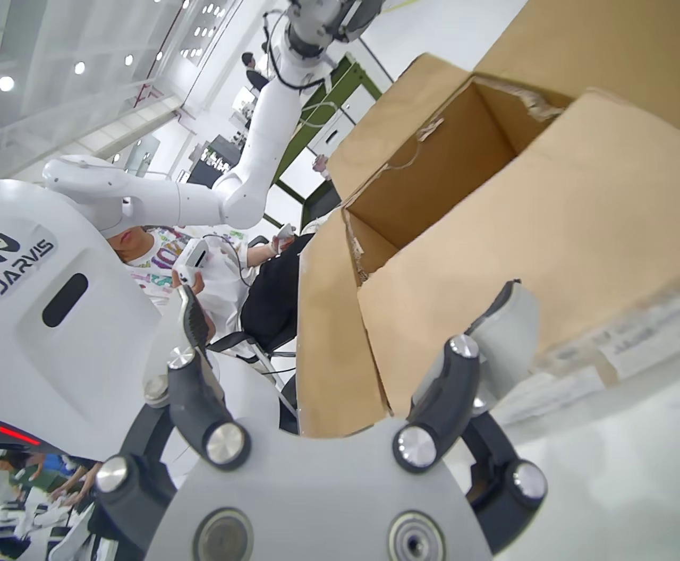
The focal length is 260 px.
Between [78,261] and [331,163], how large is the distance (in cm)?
38.5

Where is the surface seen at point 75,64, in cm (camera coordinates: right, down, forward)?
(-394.2, -320.0, 348.6)

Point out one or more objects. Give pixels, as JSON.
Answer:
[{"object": "box", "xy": [452, 212]}]

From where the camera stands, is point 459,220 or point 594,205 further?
point 459,220

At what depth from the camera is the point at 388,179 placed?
14.48 inches

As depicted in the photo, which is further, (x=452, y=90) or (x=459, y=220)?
(x=452, y=90)

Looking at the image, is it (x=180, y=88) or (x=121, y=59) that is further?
(x=180, y=88)

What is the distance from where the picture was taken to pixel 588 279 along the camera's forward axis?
0.397 feet

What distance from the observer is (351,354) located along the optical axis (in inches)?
9.24

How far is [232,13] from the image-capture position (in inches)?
181.93

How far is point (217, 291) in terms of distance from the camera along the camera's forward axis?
0.875 m

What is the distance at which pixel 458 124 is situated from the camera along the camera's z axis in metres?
0.322

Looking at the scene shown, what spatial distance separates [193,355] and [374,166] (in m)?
0.360

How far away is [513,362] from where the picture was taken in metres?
0.074

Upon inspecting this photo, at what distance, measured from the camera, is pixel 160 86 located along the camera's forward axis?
17.185ft

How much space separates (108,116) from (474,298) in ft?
22.592

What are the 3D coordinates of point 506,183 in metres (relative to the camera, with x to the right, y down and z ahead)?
(0.135, -0.066, 0.184)

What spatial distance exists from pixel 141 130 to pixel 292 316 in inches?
242.22
